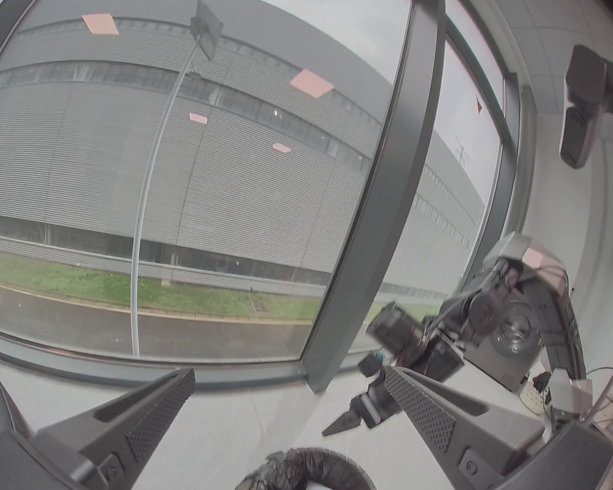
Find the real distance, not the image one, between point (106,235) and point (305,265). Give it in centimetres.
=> Estimated: 62.2 centimeters.
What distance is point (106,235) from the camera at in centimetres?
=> Approximately 39.3 centimeters.
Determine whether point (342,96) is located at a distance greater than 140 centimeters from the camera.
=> No
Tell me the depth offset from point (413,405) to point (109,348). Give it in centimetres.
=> By about 36.5 centimeters.
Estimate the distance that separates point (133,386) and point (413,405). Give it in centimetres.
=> About 77.8 centimeters apart.
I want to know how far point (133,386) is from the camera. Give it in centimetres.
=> It's 41.3 centimeters away.
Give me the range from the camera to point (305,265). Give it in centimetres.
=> Estimated at 72.0 centimeters.
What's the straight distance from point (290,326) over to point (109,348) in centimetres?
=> They're about 66.6 centimeters apart.
